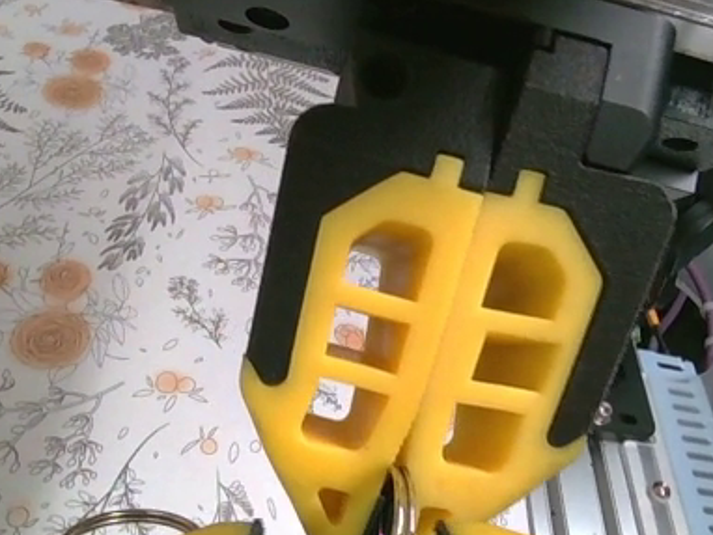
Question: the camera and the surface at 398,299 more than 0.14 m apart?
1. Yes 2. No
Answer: 2

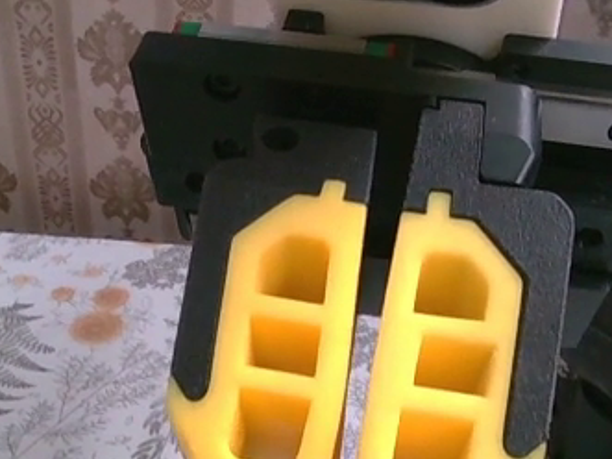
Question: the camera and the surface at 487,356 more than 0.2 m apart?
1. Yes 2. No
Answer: 2

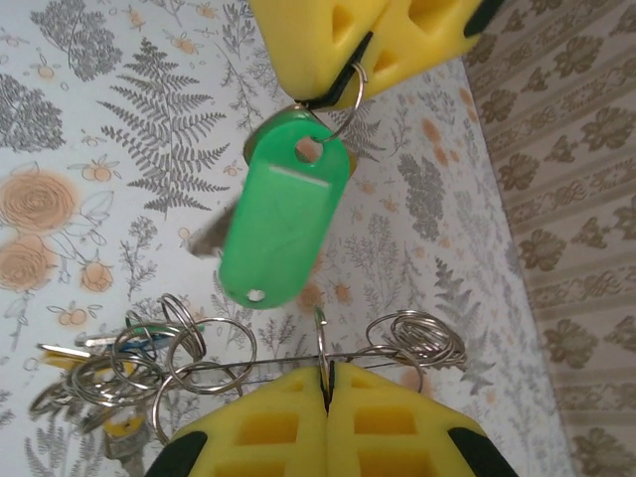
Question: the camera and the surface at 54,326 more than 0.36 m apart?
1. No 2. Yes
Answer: 1

